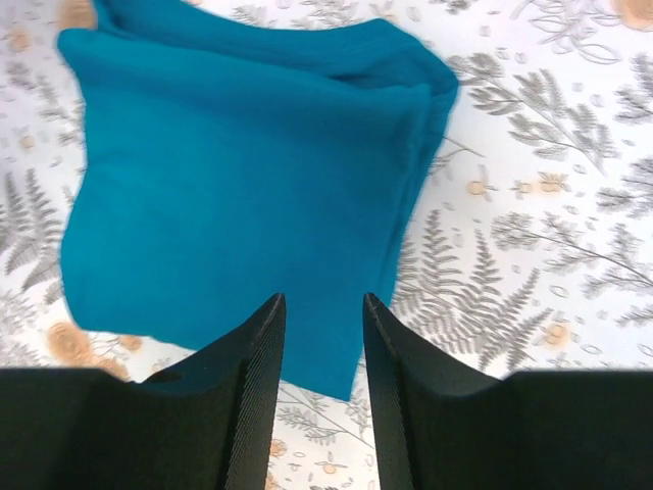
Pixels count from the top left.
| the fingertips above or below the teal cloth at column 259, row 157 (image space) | below |
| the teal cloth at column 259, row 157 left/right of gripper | left |
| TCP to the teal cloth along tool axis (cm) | 11.3 |
